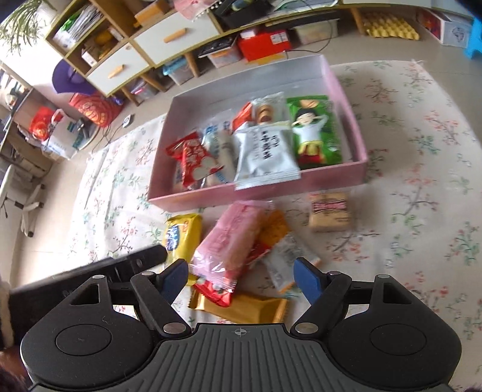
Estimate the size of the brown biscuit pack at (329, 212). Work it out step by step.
True span ≈ 3.8 cm
Opposite edges: (329, 192), (329, 232)
Apparent span = 232 - 192 = 40 px
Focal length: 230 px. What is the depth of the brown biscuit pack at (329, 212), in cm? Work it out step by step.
Distance = focal length * true span / apparent span = 230 * 3.8 / 40 = 21.9 cm
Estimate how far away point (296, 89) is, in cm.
29.5
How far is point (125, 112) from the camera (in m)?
1.226
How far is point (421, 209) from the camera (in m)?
0.177
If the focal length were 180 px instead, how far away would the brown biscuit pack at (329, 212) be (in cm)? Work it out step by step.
Distance = focal length * true span / apparent span = 180 * 3.8 / 40 = 17.1 cm
